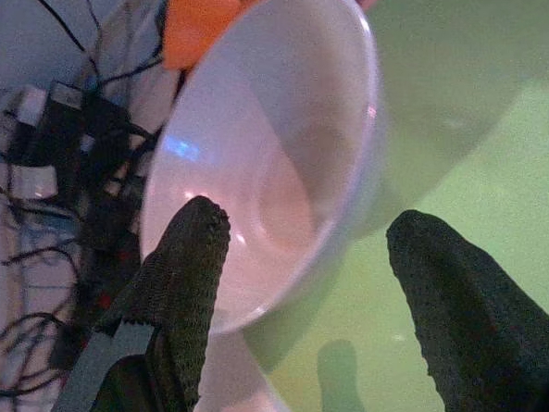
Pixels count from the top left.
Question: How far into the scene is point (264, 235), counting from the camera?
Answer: Estimated at 20.9 centimetres.

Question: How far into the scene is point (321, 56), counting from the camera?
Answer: Estimated at 16.9 centimetres.

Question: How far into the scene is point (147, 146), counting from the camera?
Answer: Estimated at 41.2 centimetres.

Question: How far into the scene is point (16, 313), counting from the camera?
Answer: Estimated at 46.9 centimetres.

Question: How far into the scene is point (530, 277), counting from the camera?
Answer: Estimated at 12.5 centimetres.

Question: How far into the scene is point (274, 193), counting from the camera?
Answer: Estimated at 21.4 centimetres.

